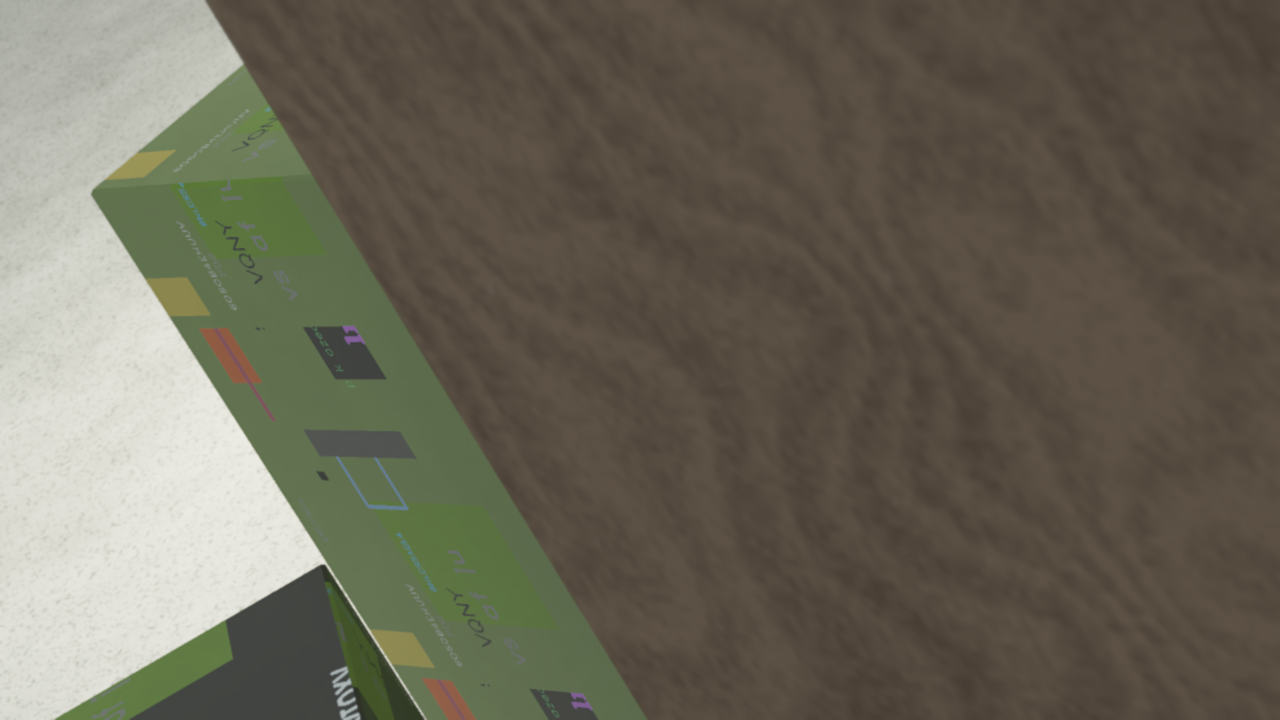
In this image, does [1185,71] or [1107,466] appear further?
[1107,466]

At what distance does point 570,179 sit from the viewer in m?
0.56

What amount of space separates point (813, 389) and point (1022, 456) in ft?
0.11

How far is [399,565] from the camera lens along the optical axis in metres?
0.96

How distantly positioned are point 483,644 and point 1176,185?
49.6cm

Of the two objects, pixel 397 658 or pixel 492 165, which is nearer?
pixel 492 165

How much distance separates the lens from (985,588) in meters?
0.56

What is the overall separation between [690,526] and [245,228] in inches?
12.94

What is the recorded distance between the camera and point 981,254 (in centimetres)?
51.1

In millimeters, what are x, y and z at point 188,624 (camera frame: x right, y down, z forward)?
(-136, 80, 1288)

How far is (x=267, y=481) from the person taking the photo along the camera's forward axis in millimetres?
1355

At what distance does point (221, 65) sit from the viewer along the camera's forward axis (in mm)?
1784

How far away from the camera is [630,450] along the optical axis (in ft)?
1.95

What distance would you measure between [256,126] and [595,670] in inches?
5.47

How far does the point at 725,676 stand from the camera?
618 mm

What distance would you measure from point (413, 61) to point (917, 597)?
98 millimetres

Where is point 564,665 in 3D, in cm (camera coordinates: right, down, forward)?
(-1.7, 6.7, 93.8)

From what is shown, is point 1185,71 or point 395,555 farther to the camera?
point 395,555

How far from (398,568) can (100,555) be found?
1.405 ft

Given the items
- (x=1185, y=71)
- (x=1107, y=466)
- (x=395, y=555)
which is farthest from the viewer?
(x=395, y=555)

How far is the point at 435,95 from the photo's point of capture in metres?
0.57

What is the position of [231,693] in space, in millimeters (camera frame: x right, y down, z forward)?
(-76, 62, 797)

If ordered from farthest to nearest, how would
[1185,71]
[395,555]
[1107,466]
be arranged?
1. [395,555]
2. [1107,466]
3. [1185,71]
